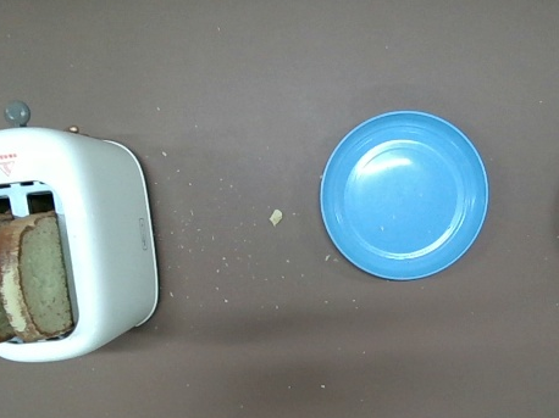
> To move the toaster away from the middle of the image, do I slide it right or left?
a. right
b. left
b. left
> To find the blue plate seen at column 405, row 180 in a copy of this photo rotated 180 degrees, should you look on the right or left?
a. left
b. right
a. left
